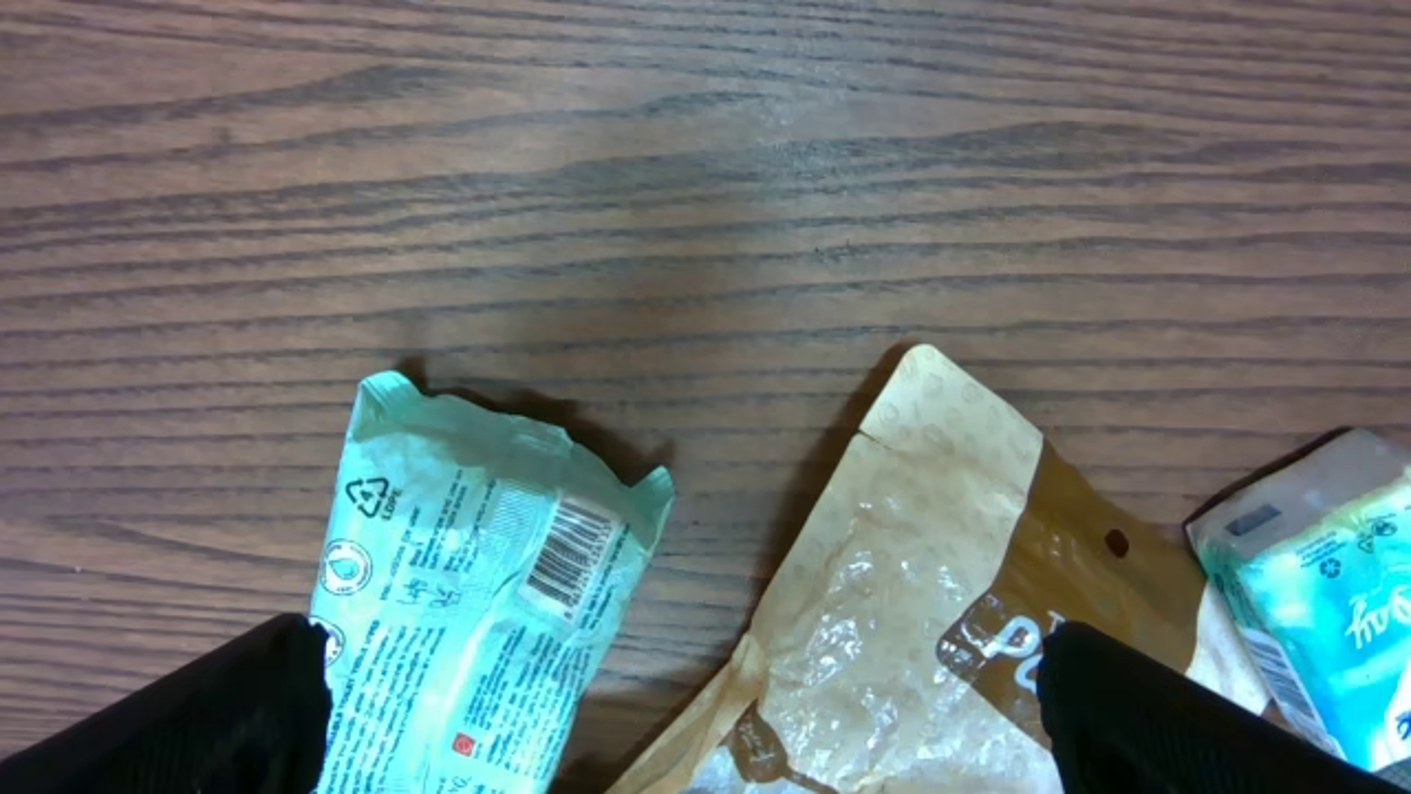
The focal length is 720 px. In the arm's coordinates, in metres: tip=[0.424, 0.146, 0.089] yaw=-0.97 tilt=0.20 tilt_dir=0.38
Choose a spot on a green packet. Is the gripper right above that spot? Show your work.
Green packet: at (492, 532)
Spot straight below the gripper: (684, 445)
Offset right in the picture ≈ -0.045 m
Offset up in the picture ≈ -0.014 m
Picture right, in the arm's axes = (cos(yaw), sin(yaw)) = (cos(-0.97), sin(-0.97)) = (0.565, -0.825)
Picture up, in the arm's axes = (-sin(yaw), cos(yaw)) = (0.825, 0.565)
Move = offset right × picture right + offset up × picture up = -0.045 × (0.565, -0.825) + (-0.014) × (0.825, 0.565) = (-0.037, 0.029) m
New position = tip + move = (0.424, 0.146) + (-0.037, 0.029) = (0.387, 0.175) m
Distance to move = √((-0.037)² + 0.029²) = 0.047 m
Lined up (within 0.02 m)? 0.047 ≥ 0.02, so no
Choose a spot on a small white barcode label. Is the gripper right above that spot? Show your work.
Small white barcode label: at (585, 526)
Spot straight below the gripper: (684, 445)
Offset right in the picture ≈ -0.023 m
Offset up in the picture ≈ -0.014 m
Picture right, in the arm's axes = (cos(yaw), sin(yaw)) = (cos(-0.97), sin(-0.97)) = (0.565, -0.825)
Picture up, in the arm's axes = (-sin(yaw), cos(yaw)) = (0.825, 0.565)
Move = offset right × picture right + offset up × picture up = -0.023 × (0.565, -0.825) + (-0.014) × (0.825, 0.565) = (-0.025, 0.011) m
New position = tip + move = (0.424, 0.146) + (-0.025, 0.011) = (0.399, 0.157) m
Distance to move = √((-0.025)² + 0.011²) = 0.027 m
Lined up (within 0.02 m)? 0.027 ≥ 0.02, so no
